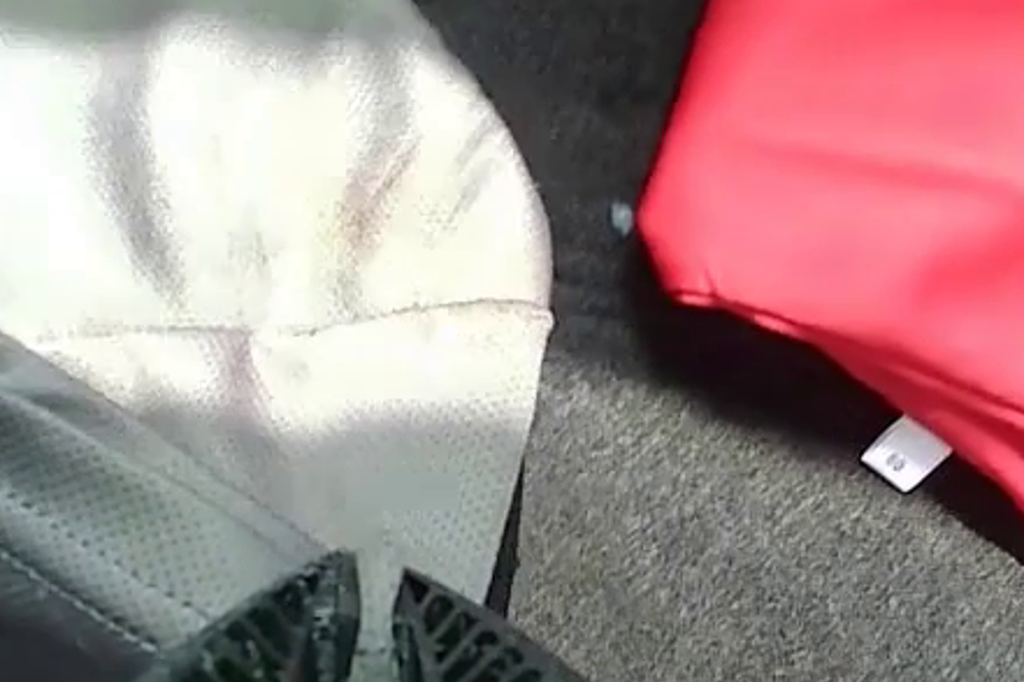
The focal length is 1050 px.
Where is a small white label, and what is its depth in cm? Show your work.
Position in the image: (902, 453)
Edge pixels: (883, 432), (927, 476)
Apparent span = sqrt((927 - 883)^2 + (476 - 432)^2) = 62 px
Real span ≈ 1.5 cm
Distance from the camera = focal length * real span / apparent span = 1050 * 1.5 / 62 = 25.4 cm
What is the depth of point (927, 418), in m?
0.230
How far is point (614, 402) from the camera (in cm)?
23.7
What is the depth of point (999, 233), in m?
0.217
